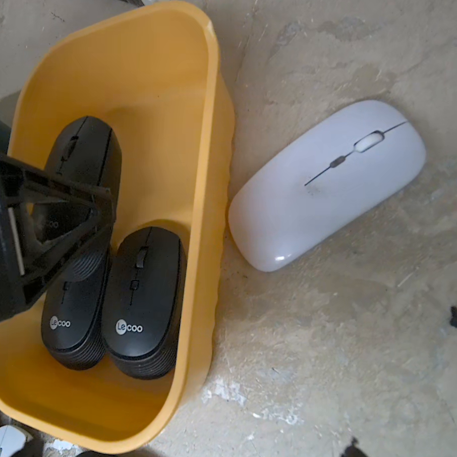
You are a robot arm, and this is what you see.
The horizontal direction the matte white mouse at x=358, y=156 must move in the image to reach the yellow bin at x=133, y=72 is left.
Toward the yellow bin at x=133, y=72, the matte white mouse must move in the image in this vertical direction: up.
